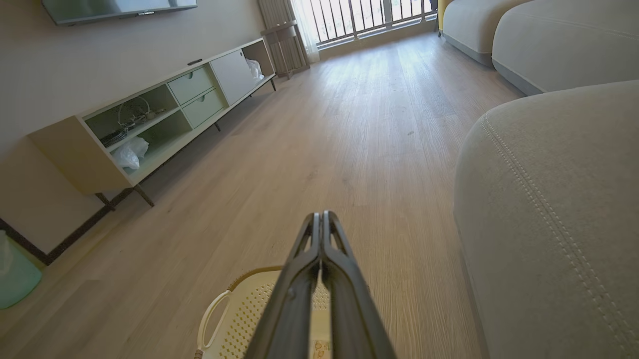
- What's the depth to point column 399, row 214, in millimeters? A rough figure will do. Number only.
= 745
- Is it point column 250, row 101 or point column 171, row 50 that's farther from the camera?
= point column 250, row 101
- Estimate depth: point column 84, row 111. In millimeters, please. A rough figure will do. Number only.
= 964
- Ranking point column 300, row 167 and point column 175, row 166 by distance from the camera, which comes out farther?
= point column 175, row 166
- Roughly how far is point column 84, row 111 from point column 77, row 333 in the actual scene, in millimeters? A rough figure will do. Number only.
= 817
- What's the depth of point column 77, row 333 in this frame, in millimeters? A rough figure will do. Number only.
= 727
- Give an estimate of the distance between point column 300, row 167 and point column 175, row 166. In millimeters, please. A rough figure will do. Number only.
= 1019
